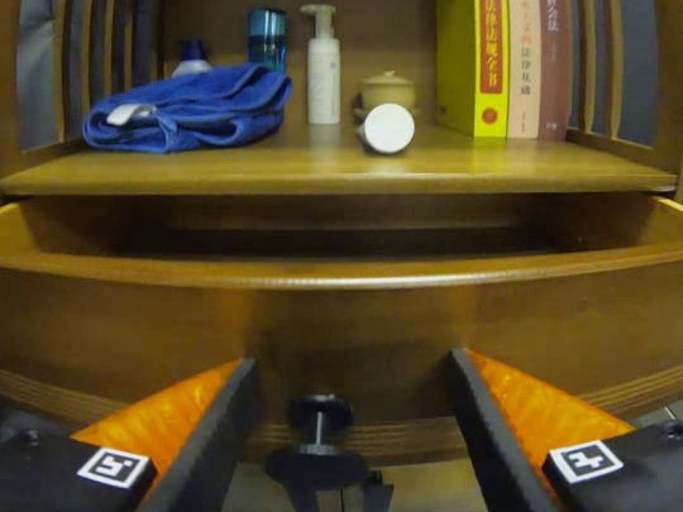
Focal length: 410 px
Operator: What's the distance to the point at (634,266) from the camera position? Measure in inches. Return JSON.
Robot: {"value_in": 5.6}
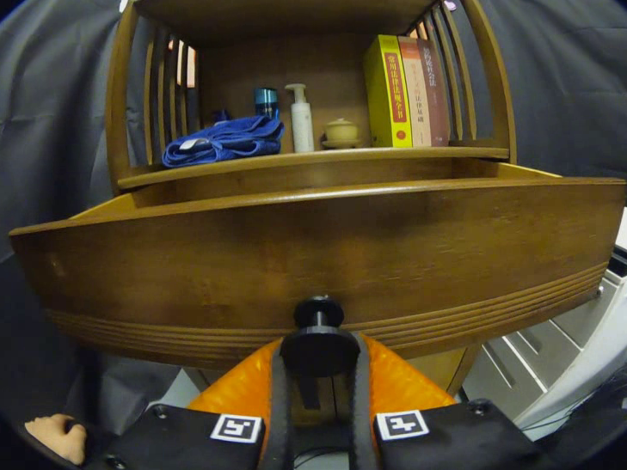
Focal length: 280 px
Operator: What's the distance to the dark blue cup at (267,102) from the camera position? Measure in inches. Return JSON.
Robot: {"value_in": 21.6}
